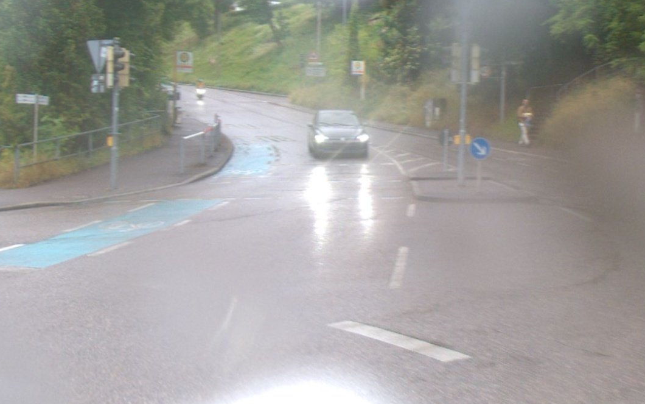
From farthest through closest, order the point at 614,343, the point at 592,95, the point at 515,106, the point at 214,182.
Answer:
the point at 515,106 → the point at 592,95 → the point at 214,182 → the point at 614,343

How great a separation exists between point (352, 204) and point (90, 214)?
14.9 feet

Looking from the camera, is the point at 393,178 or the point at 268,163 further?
the point at 268,163

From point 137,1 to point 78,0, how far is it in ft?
14.5

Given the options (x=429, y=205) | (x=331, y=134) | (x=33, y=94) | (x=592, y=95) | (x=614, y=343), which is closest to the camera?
(x=614, y=343)

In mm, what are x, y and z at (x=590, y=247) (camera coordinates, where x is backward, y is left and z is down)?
(-12223, -3372, 546)

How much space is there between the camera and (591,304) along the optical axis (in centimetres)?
849

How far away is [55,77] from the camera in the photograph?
2753cm

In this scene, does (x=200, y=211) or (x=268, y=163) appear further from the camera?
(x=268, y=163)

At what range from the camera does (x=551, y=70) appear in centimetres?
4478

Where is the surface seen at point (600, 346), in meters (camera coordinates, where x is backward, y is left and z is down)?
(-6.94, -1.98, 0.98)

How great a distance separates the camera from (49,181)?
24.2 m

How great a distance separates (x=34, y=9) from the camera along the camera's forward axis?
27681 mm

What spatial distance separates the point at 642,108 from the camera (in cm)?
3185

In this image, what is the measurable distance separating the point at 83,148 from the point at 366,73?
45542mm

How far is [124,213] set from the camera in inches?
685

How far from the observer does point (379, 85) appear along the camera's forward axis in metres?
64.8

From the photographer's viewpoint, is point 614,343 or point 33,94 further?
point 33,94

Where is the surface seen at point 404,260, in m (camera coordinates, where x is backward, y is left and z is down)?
(-11.10, -0.93, 0.63)

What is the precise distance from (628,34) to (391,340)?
2607 centimetres

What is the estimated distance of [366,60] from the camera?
68.6 metres

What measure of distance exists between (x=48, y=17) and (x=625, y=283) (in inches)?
843

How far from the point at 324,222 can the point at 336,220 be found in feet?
1.71
